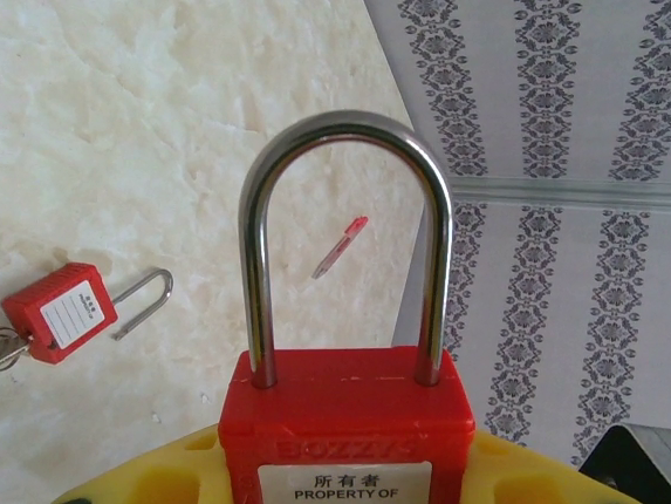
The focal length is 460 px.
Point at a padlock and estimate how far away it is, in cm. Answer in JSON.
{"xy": [66, 307], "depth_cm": 24.8}
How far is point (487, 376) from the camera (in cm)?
78.5
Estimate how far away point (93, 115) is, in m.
0.268
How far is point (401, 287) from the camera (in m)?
0.812
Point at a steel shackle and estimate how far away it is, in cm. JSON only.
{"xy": [314, 131], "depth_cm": 6.0}
